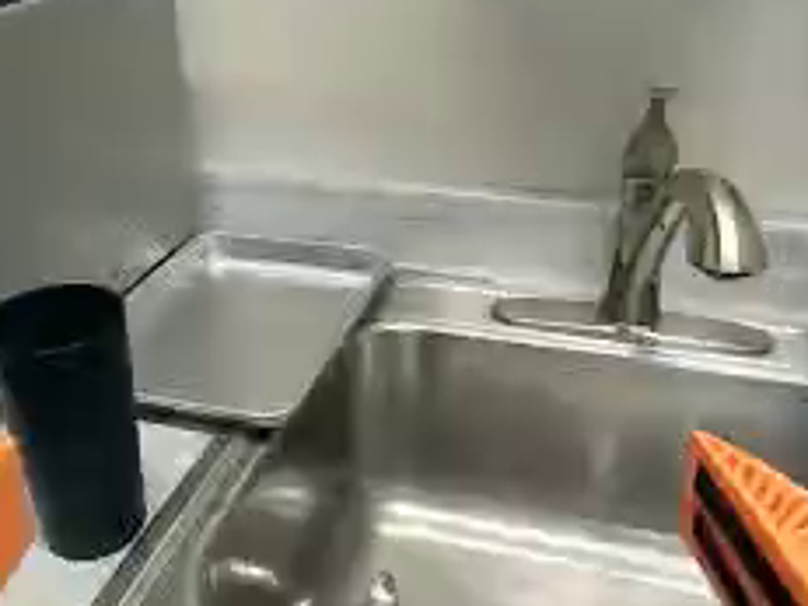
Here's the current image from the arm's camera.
**Is the dark cup more than 200 mm wide from edge to edge?
(A) No (B) Yes**
A

**Compared to the dark cup, is the faucet more to the left or to the right in this photo?
(A) left (B) right**
B

**Where is the shallow metal tray at (239,320) relative to the dark cup in the image, left or right?
(A) left (B) right**
B

**Choose farther or closer: relative to the camera, which way must the shallow metal tray at (239,320) move to reach the dark cup?
(A) closer (B) farther**
A

**If you start at the shallow metal tray at (239,320) and move toward the faucet in the picture, do you go down or up?
(A) down (B) up**
B

**If someone slid the dark cup over to the faucet, would it travel up or down in the frame?
(A) up (B) down**
A

